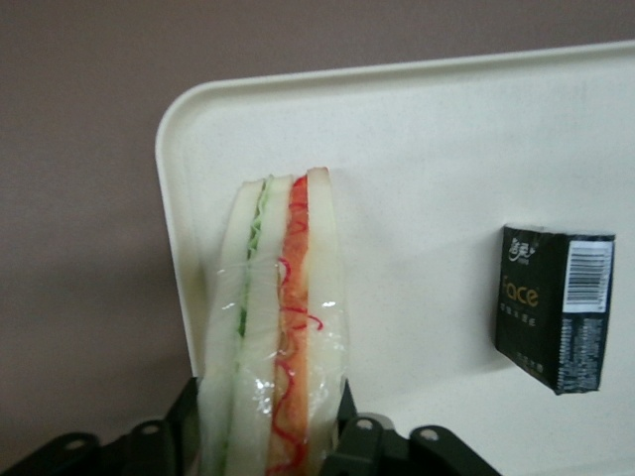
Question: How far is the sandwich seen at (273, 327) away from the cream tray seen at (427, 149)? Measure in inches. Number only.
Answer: 5.5

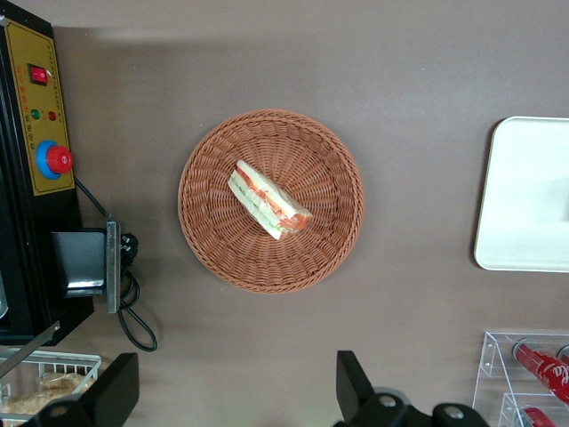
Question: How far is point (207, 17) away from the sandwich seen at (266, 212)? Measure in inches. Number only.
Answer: 12.9

